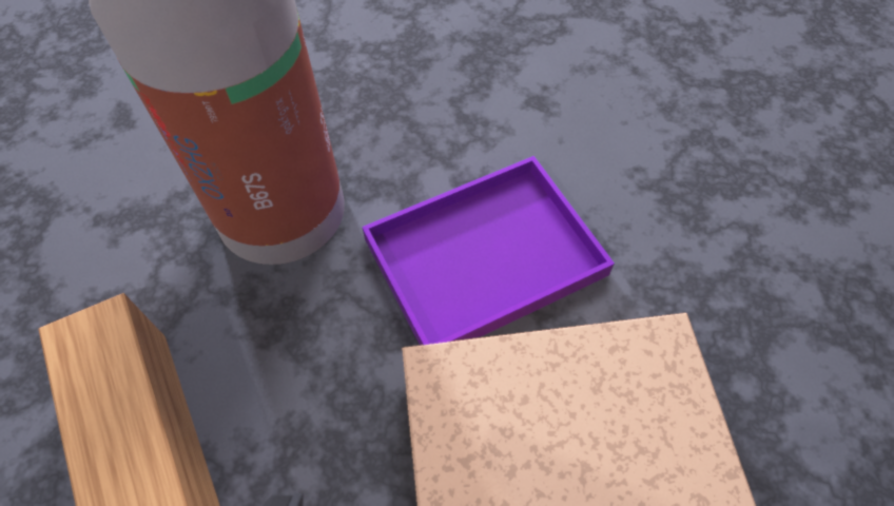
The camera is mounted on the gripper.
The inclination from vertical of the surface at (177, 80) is 0 degrees.
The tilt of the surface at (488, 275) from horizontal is 0 degrees.
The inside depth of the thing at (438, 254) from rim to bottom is 8 mm.
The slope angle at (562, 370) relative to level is 0 degrees.
